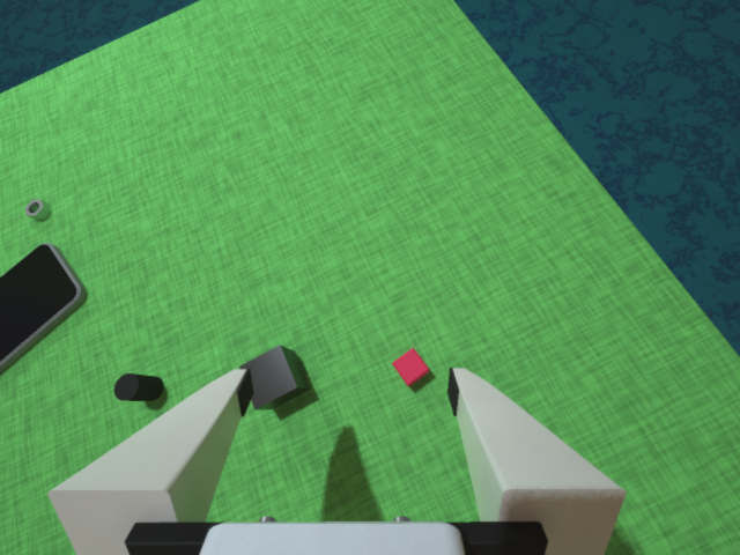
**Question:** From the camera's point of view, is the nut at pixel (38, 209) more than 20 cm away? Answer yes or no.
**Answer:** yes

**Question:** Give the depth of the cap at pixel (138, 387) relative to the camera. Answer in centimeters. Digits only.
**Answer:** 25.8

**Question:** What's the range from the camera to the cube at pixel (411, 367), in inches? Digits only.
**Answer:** 9.7

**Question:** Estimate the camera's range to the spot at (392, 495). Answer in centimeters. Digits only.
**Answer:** 24.0

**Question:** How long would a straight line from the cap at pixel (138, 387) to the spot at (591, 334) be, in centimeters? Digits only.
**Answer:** 30.1

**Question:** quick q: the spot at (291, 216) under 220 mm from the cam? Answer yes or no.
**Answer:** no

